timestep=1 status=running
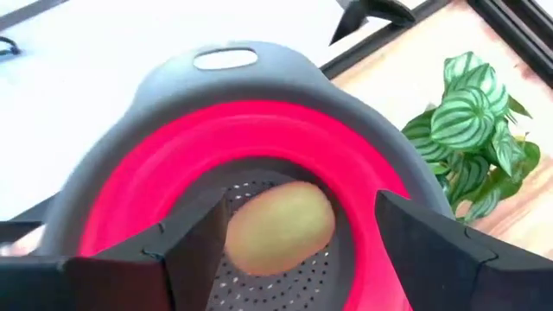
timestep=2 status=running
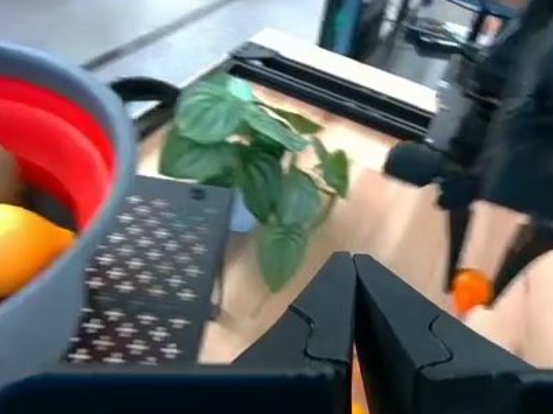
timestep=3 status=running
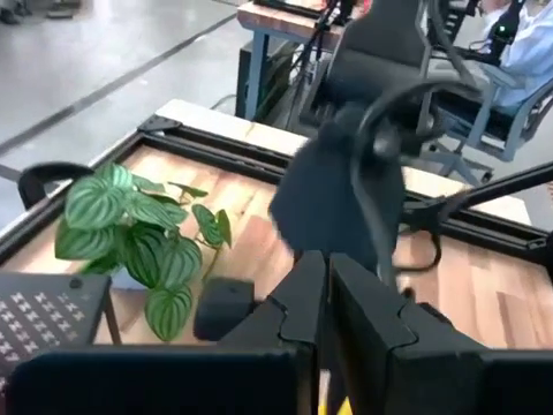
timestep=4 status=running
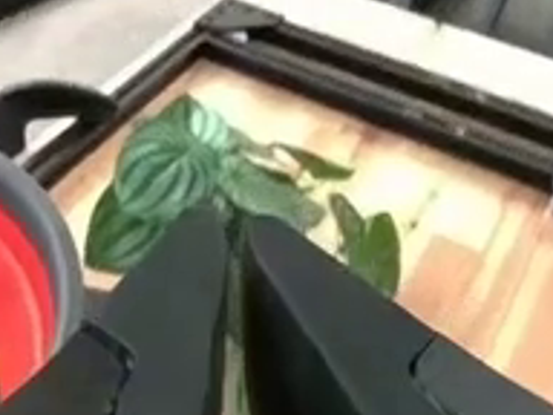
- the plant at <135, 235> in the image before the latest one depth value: 15.2 inches
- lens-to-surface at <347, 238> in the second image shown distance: 18.5 inches
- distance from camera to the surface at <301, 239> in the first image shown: 6.5 inches
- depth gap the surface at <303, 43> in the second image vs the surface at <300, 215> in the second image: 15.6 inches
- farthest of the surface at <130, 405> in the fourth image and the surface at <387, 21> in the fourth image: the surface at <387, 21> in the fourth image
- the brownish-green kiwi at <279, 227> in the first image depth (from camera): 6.4 inches
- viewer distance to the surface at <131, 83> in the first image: 49.9 inches
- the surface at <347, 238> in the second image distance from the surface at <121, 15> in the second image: 105.5 inches
